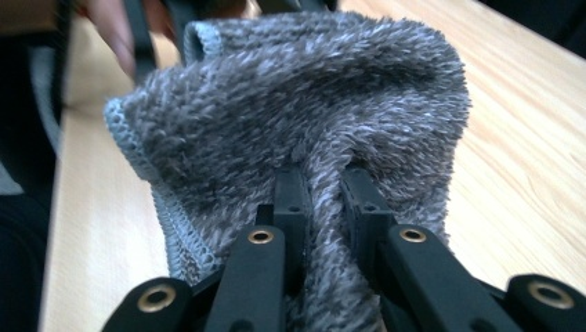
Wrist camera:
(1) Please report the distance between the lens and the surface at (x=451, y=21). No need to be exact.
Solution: Around 440 mm.
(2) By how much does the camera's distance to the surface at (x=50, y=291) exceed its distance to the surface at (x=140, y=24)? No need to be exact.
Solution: Around 54 mm.
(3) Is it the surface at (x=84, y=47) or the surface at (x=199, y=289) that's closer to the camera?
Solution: The surface at (x=199, y=289).
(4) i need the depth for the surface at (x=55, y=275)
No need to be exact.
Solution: Around 177 mm.
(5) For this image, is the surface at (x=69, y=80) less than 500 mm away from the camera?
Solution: Yes.
